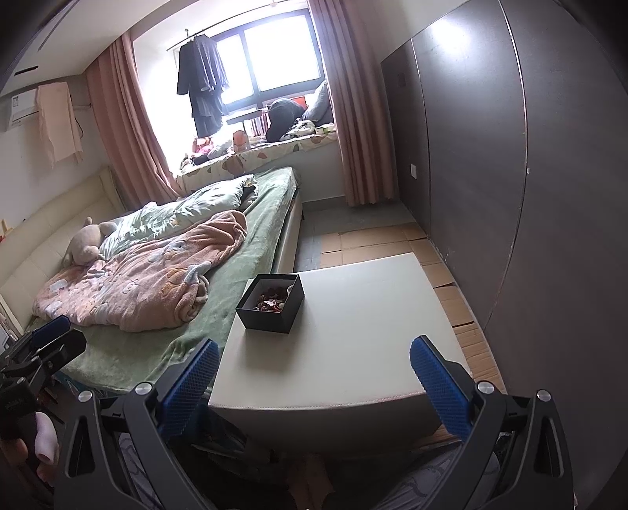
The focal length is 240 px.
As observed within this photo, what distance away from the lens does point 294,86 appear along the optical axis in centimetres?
223.1

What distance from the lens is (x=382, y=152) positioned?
5.468 feet

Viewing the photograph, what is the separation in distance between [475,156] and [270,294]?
84.2 cm

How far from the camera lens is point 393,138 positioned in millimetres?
1677

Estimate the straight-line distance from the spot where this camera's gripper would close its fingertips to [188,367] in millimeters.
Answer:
70

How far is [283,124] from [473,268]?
1956 millimetres

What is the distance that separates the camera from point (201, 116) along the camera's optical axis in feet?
6.132

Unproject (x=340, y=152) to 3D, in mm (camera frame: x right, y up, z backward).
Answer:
(198, 871, -1658)

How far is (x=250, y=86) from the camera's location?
2.232m

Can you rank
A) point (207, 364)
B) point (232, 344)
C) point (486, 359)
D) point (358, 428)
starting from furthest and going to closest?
point (486, 359), point (232, 344), point (358, 428), point (207, 364)

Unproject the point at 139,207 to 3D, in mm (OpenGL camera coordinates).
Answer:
(-1868, 651, -2025)

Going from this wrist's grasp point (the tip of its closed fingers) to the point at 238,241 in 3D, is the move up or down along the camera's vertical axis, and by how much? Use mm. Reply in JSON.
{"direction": "up", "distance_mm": 134}

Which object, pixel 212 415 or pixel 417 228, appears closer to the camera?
pixel 212 415

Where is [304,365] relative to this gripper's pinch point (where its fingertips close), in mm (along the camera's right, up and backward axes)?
(-19, -135, -272)

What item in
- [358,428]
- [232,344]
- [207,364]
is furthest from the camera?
[232,344]

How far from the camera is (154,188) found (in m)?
1.906

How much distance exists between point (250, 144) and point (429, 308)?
205.5cm

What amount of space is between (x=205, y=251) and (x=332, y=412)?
0.641m

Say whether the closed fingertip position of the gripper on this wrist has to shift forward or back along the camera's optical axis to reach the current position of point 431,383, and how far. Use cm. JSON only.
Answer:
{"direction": "back", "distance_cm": 4.2}

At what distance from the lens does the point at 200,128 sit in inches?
78.25

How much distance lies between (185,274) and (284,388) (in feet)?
1.470

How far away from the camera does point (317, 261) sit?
1477 millimetres

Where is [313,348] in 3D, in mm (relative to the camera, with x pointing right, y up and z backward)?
(-3, -149, -429)

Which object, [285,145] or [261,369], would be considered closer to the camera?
[261,369]

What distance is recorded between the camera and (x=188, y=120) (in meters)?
2.175

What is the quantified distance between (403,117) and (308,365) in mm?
1617

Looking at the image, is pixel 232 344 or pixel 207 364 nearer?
pixel 207 364
